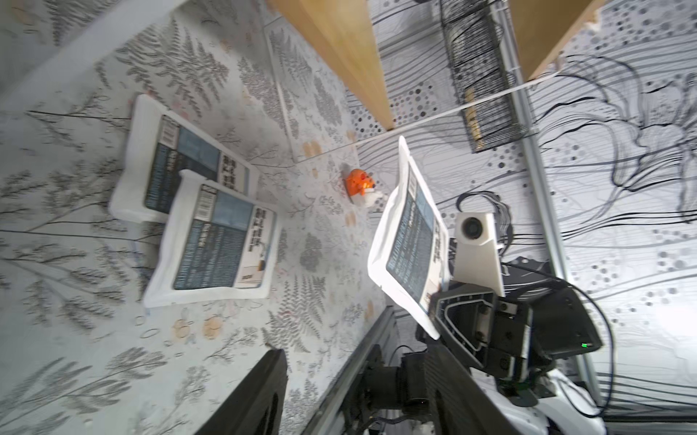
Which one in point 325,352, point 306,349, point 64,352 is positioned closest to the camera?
point 64,352

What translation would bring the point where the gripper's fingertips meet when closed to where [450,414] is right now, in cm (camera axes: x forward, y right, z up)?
(-3.3, 2.5, 0.4)

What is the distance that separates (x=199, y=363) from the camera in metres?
0.198

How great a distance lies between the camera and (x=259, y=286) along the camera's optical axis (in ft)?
0.881

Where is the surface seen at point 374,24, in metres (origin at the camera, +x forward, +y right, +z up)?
(0.684, 0.060, 0.508)

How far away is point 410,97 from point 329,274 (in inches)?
23.33

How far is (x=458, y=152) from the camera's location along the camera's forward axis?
2.346 ft

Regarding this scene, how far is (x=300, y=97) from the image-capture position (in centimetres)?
46.4

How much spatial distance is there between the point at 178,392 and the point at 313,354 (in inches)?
7.33

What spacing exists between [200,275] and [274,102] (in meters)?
0.274

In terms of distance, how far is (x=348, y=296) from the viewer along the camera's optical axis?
19.26 inches

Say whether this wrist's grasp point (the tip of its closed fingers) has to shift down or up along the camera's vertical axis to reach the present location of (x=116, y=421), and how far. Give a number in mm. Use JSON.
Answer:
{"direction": "down", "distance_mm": 64}

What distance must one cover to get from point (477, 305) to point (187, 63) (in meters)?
0.352

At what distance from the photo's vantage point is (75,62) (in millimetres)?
112

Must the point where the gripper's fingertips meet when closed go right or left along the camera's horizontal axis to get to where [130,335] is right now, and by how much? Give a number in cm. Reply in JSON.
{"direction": "left", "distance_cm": 14.6}

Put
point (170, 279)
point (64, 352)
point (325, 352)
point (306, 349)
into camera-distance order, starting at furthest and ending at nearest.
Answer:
point (325, 352) → point (306, 349) → point (170, 279) → point (64, 352)

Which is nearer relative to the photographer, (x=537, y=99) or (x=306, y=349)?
(x=306, y=349)

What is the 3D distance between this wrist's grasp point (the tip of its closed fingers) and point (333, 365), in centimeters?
33.4

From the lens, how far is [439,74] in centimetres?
72.8

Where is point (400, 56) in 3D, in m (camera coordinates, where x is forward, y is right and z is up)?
(0.767, 0.150, 0.476)

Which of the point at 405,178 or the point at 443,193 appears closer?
the point at 405,178

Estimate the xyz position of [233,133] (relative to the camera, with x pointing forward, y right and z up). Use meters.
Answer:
(0.285, -0.138, 0.093)

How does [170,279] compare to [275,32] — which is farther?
[275,32]

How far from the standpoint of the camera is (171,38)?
23.3 centimetres

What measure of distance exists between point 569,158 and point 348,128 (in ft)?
1.903

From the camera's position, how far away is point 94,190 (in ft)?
0.522

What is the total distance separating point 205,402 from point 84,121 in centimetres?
20.9
